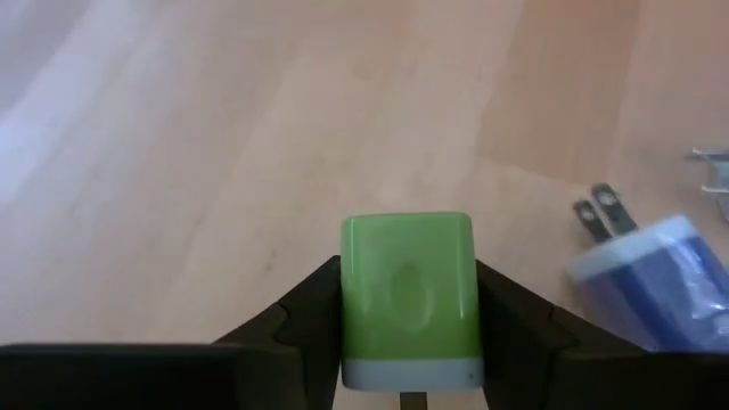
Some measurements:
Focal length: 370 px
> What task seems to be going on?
The gripper seems to be picking up or moving a green and white block-shaped object over a wooden surface.
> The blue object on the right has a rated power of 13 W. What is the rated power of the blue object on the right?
13 W
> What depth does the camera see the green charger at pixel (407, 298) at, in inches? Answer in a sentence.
The distance from the camera to the green charger at pixel (407, 298) is 3.2 inches.
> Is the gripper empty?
No, it is holding something between its fingers.
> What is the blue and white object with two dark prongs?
A plug-in charger
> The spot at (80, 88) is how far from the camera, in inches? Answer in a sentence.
In this image, the depth of the spot at (80, 88) is roughly 7.6 inches.
